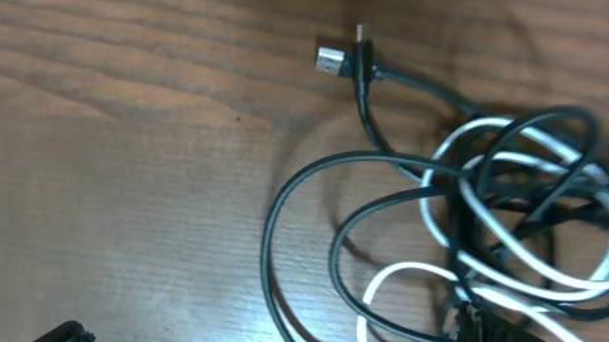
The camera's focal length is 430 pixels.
At what distance from the camera does point <381, 65> appear? [mm]
Answer:
220 millimetres
How far are point <337, 176> and point <551, 19> from each other? [mm]
Answer:
132 millimetres
Find the depth of point <406, 135>. [mm]
Answer:
226 millimetres
Checking: how far is point <535, 25> from my camera right now? [mm]
Answer:
225 millimetres
Checking: how far is point <152, 73> from my camera right now? [mm]
Answer:
219 millimetres
